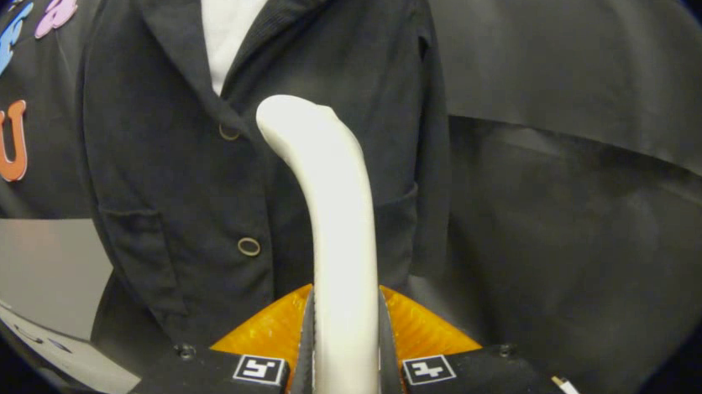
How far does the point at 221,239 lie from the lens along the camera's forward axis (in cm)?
23.4

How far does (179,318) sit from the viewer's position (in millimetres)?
242

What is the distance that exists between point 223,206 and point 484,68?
1.794ft

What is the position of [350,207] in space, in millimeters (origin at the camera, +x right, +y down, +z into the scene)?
(0, 6, 126)

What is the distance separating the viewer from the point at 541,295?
439mm

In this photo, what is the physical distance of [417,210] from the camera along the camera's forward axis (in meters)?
0.322

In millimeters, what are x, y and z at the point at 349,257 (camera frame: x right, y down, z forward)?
(-1, 31, 119)

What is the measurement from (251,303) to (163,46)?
29.7 cm

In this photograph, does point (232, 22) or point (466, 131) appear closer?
point (232, 22)

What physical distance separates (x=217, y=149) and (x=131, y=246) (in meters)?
0.153

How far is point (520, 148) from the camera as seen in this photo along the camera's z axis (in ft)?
1.451

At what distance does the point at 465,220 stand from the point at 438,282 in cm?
27.9

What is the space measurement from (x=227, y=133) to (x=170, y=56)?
93 millimetres

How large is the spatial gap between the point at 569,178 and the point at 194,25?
58.0 cm

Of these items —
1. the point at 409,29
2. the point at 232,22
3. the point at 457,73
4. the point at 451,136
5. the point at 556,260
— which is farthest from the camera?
the point at 451,136

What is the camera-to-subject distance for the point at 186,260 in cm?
23.0

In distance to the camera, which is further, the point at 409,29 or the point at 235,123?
the point at 409,29

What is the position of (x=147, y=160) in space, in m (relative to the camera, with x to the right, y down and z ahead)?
(-0.181, -0.034, 0.187)

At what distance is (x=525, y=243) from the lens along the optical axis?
0.469 m

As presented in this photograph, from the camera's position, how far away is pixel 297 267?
0.269m

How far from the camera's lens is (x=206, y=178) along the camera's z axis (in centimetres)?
21.3

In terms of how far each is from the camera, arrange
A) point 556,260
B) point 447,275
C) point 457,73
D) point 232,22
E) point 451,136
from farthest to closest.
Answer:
point 447,275 > point 451,136 > point 457,73 > point 556,260 > point 232,22

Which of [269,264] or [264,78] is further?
[269,264]
